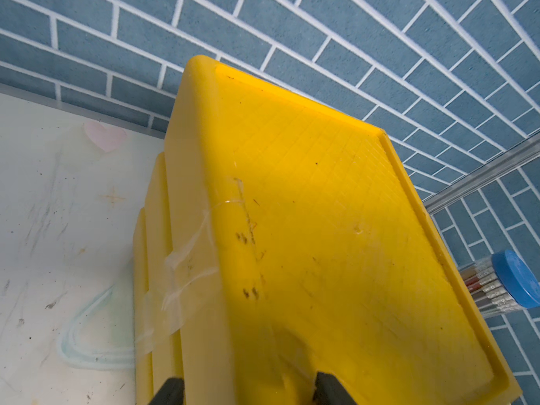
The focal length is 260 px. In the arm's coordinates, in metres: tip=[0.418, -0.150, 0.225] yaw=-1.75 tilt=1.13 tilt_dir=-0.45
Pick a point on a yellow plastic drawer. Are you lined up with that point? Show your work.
Yellow plastic drawer: at (312, 273)
Where the gripper would land if lowered straight down: (249, 379)
Gap right in the image ≈ 0.028 m
Gap up in the image ≈ 0.041 m
Image right, in the arm's axes = (cos(yaw), sin(yaw)) = (cos(-1.75), sin(-1.75)) = (-0.178, -0.984)
Image up, in the arm's axes = (-sin(yaw), cos(yaw)) = (0.984, -0.178)
Move = gap right × image right + gap up × image up = 0.028 × (-0.178, -0.984) + 0.041 × (0.984, -0.178) = (0.035, -0.035) m
Target = tip + move = (0.418, -0.150) + (0.035, -0.035) = (0.453, -0.185) m
Distance to move = √(0.035² + (-0.035)²) = 0.049 m
Lined up (within 0.02 m)? 0.049 ≥ 0.02, so no
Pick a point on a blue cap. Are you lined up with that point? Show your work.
Blue cap: at (517, 278)
Where the gripper would land if lowered straight down: (249, 379)
Gap right in the image ≈ 0.361 m
Gap up in the image ≈ 0.115 m
Image right, in the arm's axes = (cos(yaw), sin(yaw)) = (cos(-1.75), sin(-1.75)) = (-0.178, -0.984)
Image up, in the arm's axes = (-sin(yaw), cos(yaw)) = (0.984, -0.178)
Move = gap right × image right + gap up × image up = 0.361 × (-0.178, -0.984) + 0.115 × (0.984, -0.178) = (0.049, -0.376) m
Target = tip + move = (0.418, -0.150) + (0.049, -0.376) = (0.467, -0.526) m
Distance to move = √(0.049² + (-0.376)²) = 0.379 m
Lined up (within 0.02 m)? 0.379 ≥ 0.02, so no
